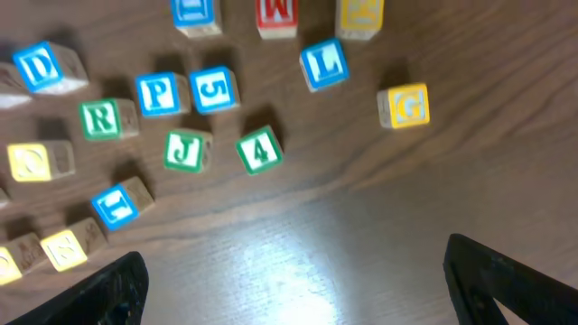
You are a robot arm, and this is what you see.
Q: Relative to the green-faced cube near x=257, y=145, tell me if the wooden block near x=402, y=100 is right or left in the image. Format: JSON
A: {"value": "right"}
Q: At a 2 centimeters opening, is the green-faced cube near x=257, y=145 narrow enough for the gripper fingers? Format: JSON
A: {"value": false}
